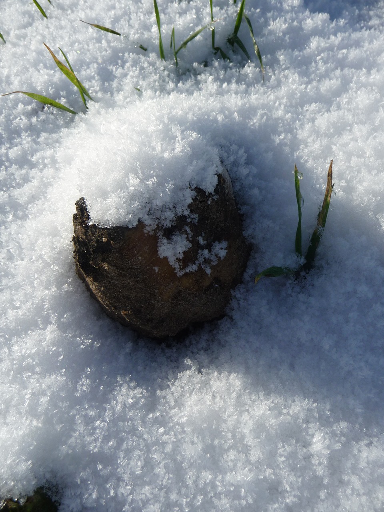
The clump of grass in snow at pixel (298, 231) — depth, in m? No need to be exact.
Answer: Roughly 0.21 meters.
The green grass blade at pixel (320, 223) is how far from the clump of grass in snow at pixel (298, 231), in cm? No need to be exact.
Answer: Roughly 1 centimeter.
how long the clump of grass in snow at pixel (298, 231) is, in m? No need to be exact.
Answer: Roughly 0.06 meters.
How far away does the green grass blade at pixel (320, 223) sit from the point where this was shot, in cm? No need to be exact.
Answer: Roughly 21 centimeters.
